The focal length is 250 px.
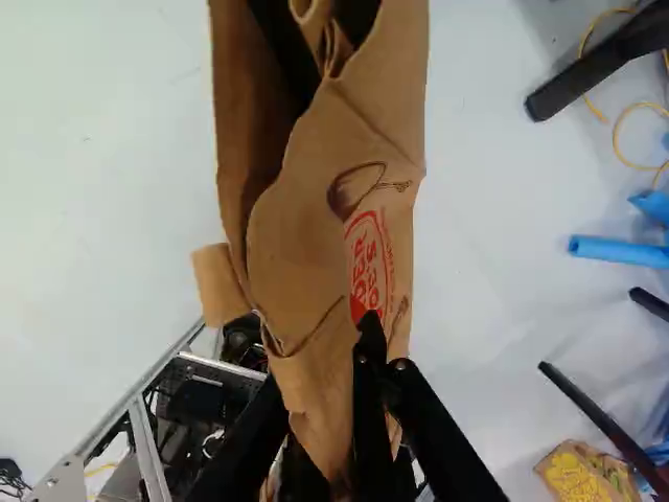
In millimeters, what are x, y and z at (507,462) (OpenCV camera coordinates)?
(690, 848, 1034)

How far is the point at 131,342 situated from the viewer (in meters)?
0.85

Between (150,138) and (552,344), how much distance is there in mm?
1342

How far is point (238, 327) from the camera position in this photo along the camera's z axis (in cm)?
65.5

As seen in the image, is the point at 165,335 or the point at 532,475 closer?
the point at 165,335

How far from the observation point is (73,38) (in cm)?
54.6

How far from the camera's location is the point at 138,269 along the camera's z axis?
753 mm

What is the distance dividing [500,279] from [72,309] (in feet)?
4.50

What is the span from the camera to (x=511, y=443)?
994mm

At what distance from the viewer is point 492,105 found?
1.922ft

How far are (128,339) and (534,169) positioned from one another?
1.35 metres

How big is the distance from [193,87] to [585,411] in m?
1.34

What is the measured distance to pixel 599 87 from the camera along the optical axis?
0.57 m

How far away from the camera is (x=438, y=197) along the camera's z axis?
2.172ft

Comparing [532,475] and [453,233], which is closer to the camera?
[453,233]

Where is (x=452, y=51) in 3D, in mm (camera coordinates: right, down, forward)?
(243, -473, 550)

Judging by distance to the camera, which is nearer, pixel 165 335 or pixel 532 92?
pixel 532 92

